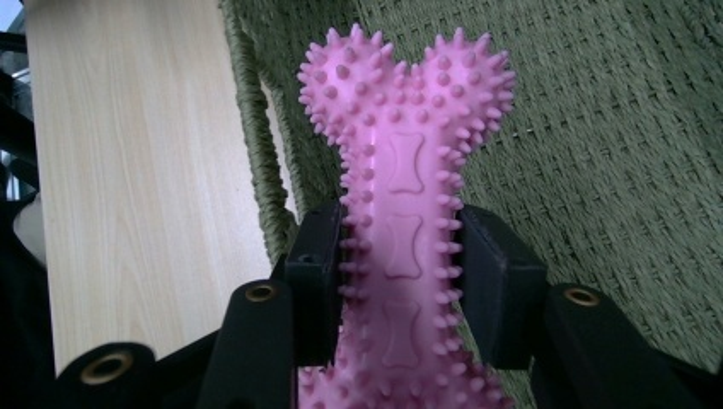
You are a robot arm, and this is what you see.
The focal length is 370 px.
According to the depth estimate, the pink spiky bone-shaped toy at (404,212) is 7.7 cm from the camera.
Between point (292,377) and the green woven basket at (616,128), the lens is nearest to point (292,377).
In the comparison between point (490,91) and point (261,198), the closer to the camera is point (490,91).
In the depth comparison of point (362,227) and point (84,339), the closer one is point (362,227).
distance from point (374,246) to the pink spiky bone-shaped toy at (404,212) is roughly 1.0 cm
